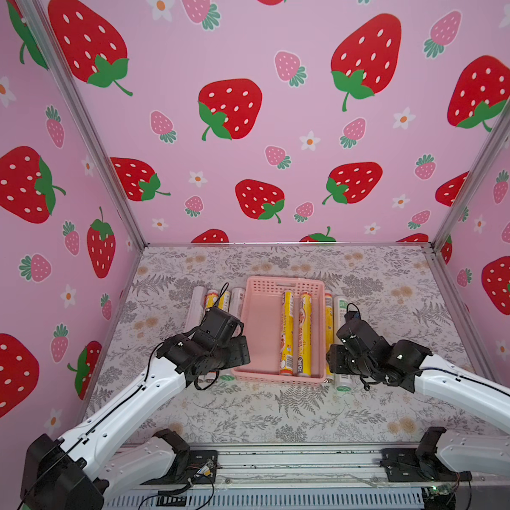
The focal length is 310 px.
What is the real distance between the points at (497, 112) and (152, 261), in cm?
121.8
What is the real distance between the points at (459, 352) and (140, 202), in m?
1.173
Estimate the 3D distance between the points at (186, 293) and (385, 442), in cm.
76.0
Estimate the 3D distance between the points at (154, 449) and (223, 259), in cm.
70.7
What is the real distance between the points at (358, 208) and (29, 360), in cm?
107.4
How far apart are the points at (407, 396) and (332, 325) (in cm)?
28.2
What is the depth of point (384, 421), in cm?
82.3
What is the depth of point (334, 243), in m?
1.275
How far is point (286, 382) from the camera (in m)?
0.866
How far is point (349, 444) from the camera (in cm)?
79.5
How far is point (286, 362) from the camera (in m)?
0.882
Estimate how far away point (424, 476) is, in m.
0.725
